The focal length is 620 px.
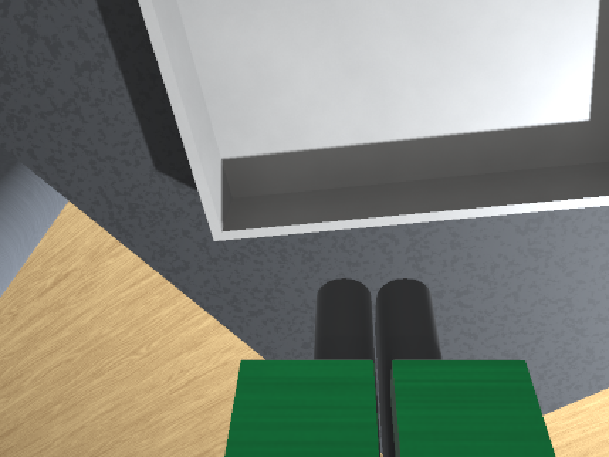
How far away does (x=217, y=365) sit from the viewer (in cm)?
156.3

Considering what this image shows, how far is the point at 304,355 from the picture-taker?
1.751 ft

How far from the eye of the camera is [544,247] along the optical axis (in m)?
0.445

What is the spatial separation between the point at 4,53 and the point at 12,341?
1344 millimetres

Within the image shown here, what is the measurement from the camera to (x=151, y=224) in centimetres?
46.2

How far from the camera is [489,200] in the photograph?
1.259 feet

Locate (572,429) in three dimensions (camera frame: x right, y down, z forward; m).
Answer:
(0.699, 0.522, 1.610)

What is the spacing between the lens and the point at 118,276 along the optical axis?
4.621 feet

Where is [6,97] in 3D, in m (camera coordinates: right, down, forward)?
(-0.193, -0.086, 0.408)

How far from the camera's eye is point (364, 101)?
1.262 feet

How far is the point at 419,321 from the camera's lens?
112 millimetres
